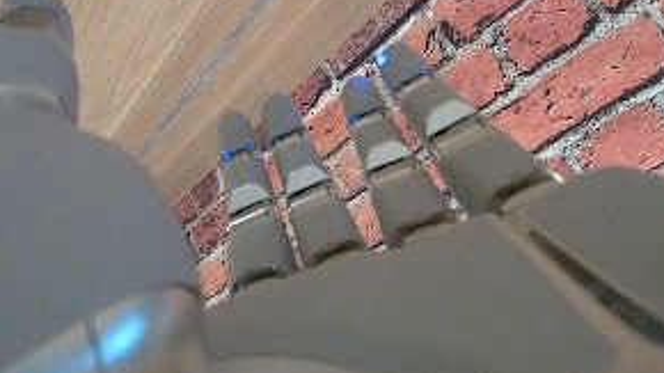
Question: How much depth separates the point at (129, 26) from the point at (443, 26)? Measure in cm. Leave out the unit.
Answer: 28.8

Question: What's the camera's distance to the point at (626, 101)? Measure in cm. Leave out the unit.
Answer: 56.1

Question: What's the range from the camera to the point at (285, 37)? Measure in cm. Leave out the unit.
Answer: 54.8

